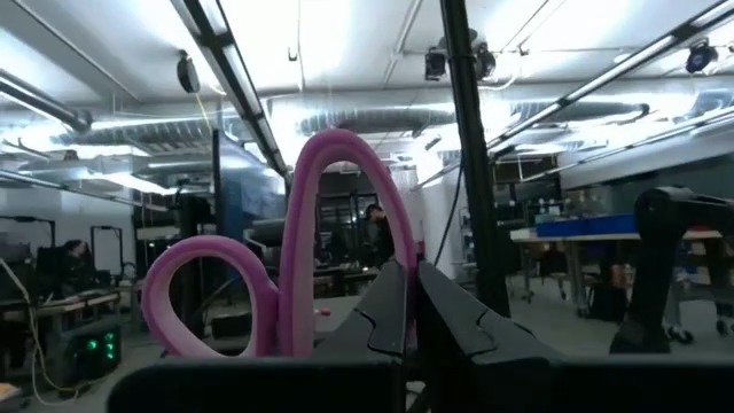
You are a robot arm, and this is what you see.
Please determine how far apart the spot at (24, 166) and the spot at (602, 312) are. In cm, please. 722.9 centimeters.
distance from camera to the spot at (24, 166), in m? 4.706 meters.
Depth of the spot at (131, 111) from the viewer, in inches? 161.3 inches.
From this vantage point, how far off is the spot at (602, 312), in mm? 4083 millimeters.
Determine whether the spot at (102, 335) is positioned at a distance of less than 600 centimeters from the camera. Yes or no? Yes.
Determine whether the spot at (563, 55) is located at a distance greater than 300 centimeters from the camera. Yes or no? Yes.
